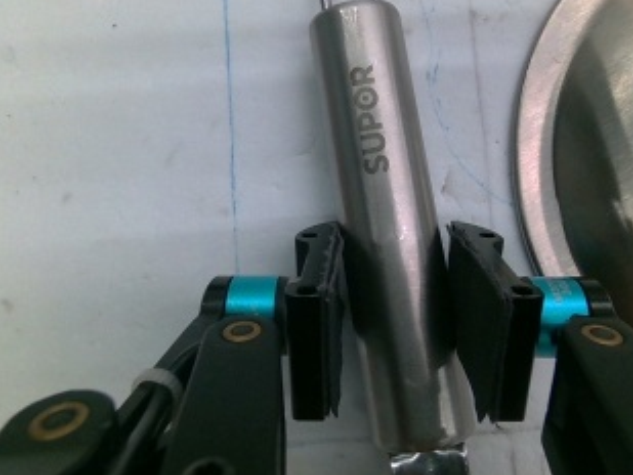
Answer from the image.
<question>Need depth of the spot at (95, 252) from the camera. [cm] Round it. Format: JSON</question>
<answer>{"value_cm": 12}</answer>
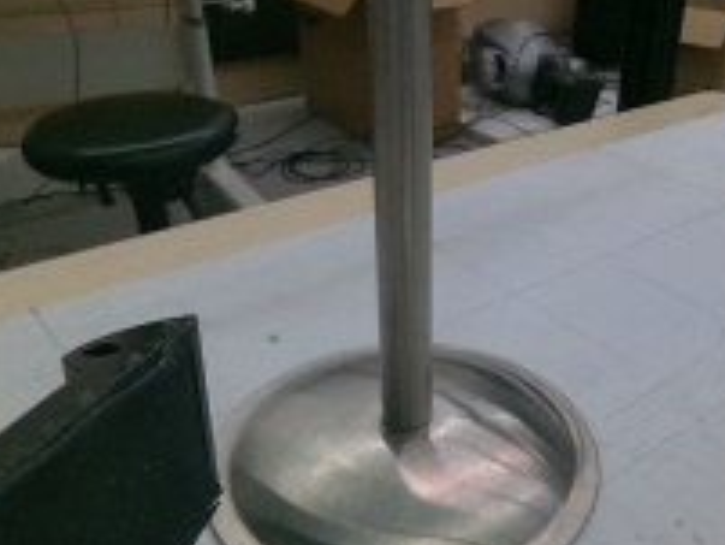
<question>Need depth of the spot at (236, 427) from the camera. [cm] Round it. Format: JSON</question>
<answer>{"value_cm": 32}</answer>
